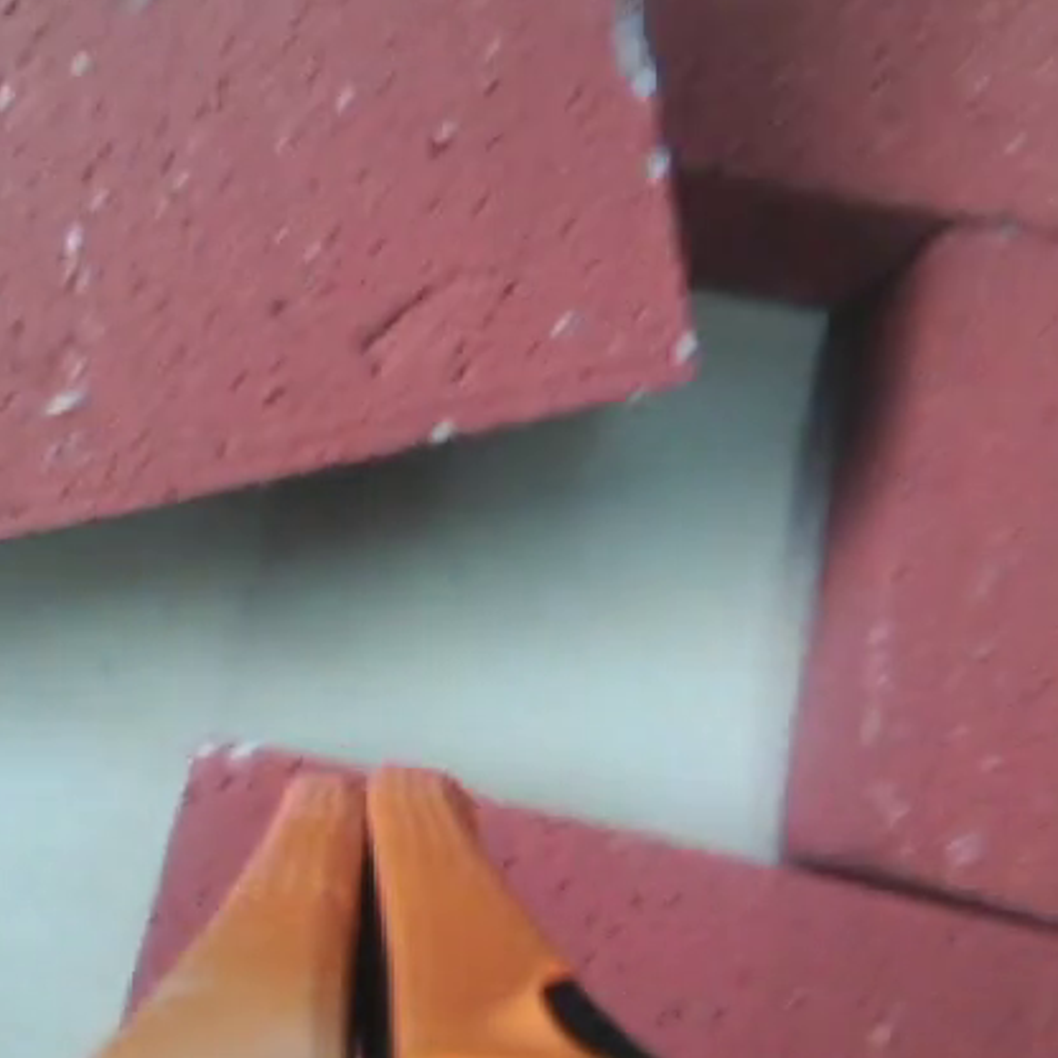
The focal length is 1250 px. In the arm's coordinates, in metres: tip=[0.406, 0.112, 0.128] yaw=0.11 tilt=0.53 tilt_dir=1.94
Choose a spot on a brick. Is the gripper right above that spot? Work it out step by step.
Brick: pixel (927, 1049)
Going straight down, the gripper lands at: (466, 790)
Error right in the image ≈ 0.078 m
Error up in the image ≈ -0.037 m
Image right, in the arm's axes = (cos(yaw), sin(yaw)) = (cos(0.11), sin(0.11)) = (0.994, 0.110)
Image up, in the arm's axes = (-sin(yaw), cos(yaw)) = (-0.110, 0.994)
Move = error right × image right + error up × image up = 0.078 × (0.994, 0.110) + (-0.037) × (-0.110, 0.994) = (0.082, -0.028) m
New position = tip + move = (0.406, 0.112) + (0.082, -0.028) = (0.488, 0.084) m
Length of the move = √(0.082² + (-0.028)²) = 0.087 m
Lined up (within 0.02 m)? 0.087 ≥ 0.02, so no
